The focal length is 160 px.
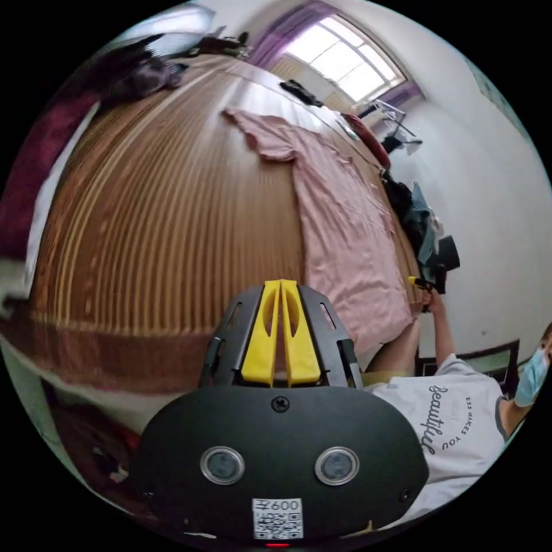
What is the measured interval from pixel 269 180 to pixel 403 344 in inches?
42.66

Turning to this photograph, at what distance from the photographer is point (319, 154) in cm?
56.1

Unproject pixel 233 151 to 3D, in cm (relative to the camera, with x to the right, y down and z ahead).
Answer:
(-11.3, -32.3, 31.6)

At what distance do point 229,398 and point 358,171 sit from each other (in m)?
1.091

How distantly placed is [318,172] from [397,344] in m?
1.009

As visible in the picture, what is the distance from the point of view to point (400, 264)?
0.800m

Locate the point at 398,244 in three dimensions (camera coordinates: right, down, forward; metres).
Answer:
(0.770, -0.242, 0.862)

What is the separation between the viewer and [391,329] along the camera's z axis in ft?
1.921

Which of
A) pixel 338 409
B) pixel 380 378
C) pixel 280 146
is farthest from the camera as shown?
pixel 380 378

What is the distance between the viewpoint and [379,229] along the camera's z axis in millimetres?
691

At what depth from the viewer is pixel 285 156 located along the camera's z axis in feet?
1.349

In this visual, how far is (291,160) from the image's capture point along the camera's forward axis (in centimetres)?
43.7

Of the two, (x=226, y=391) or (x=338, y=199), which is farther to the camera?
(x=338, y=199)

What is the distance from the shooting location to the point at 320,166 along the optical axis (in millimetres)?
528

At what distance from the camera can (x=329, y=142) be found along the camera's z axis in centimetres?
66.6

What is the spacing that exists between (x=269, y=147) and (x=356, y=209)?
415mm

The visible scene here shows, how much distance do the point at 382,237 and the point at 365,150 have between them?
1.182 m

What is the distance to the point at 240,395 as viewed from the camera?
0.158 ft

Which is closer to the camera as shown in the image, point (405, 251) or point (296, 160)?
point (296, 160)

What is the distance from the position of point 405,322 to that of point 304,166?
87.8 centimetres

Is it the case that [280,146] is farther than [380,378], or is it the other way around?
[380,378]

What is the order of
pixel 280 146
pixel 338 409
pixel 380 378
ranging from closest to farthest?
pixel 338 409, pixel 280 146, pixel 380 378

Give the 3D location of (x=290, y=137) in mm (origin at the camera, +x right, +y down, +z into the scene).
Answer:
(41, -548, 471)
